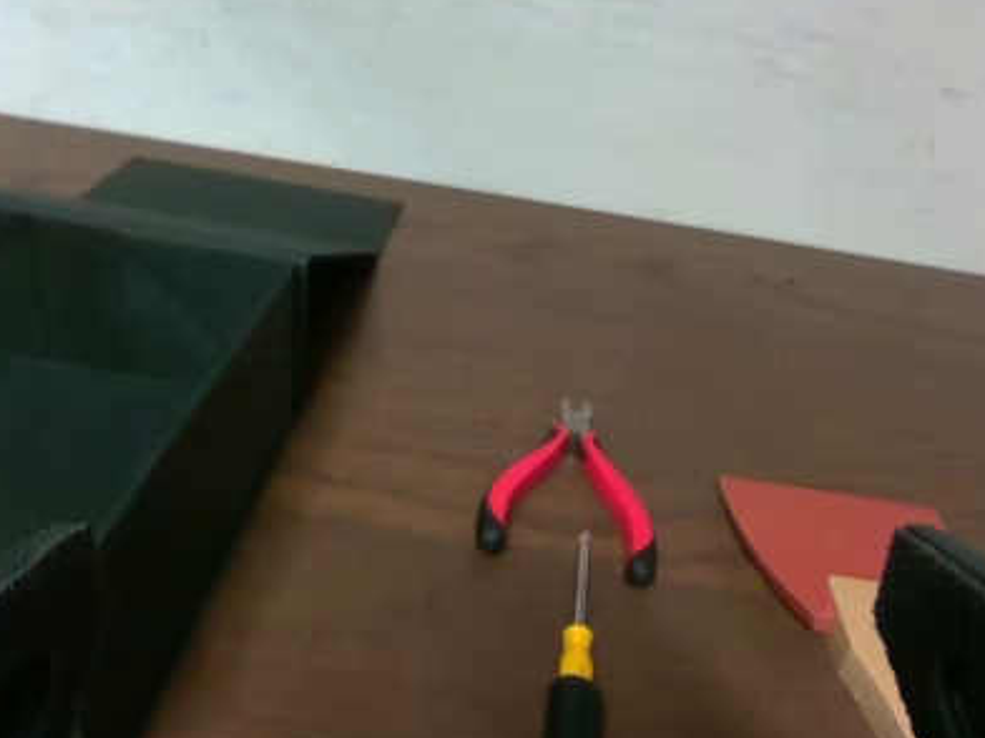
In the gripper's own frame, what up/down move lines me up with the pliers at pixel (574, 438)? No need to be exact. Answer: down by 6 in
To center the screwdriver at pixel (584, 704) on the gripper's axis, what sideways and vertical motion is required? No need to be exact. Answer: right by 1 in, down by 6 in
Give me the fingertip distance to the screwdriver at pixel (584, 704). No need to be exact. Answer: approx. 7 in
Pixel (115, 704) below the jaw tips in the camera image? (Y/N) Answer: Y
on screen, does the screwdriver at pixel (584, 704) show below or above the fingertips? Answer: below
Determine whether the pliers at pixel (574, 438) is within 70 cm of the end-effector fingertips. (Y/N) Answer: Y
